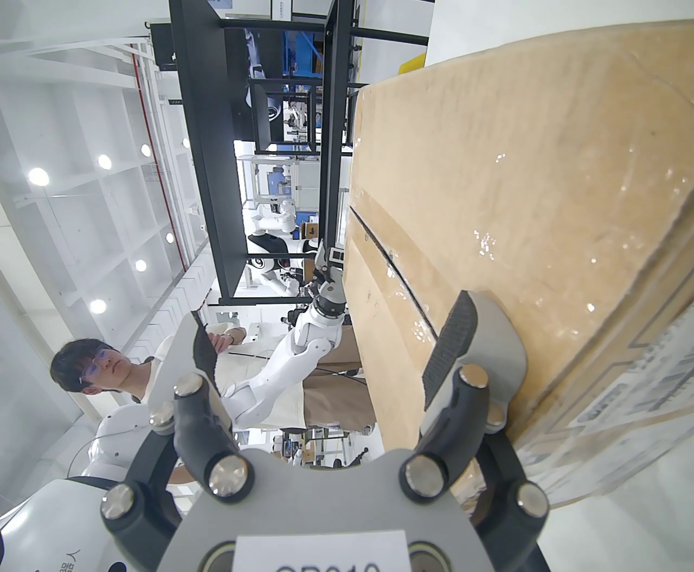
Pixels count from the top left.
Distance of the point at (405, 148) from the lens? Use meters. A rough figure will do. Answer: 0.16 metres
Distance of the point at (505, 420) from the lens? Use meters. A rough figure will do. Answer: 0.07 metres
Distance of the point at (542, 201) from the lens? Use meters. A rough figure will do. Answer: 0.07 metres
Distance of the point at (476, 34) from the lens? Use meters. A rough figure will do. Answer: 0.29 metres
